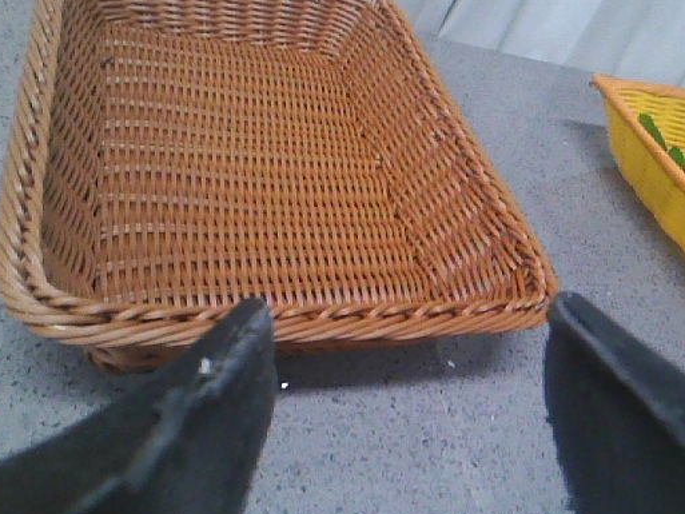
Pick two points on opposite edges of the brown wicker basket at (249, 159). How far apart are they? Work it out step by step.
True span ≈ 24.4 cm
Edges: (12, 129), (523, 222)
Apparent span = √((523 − 12)² + (222 − 129)²) = 519 px
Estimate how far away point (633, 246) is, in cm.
50.3
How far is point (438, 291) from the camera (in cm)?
36.6
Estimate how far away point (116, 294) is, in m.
0.292
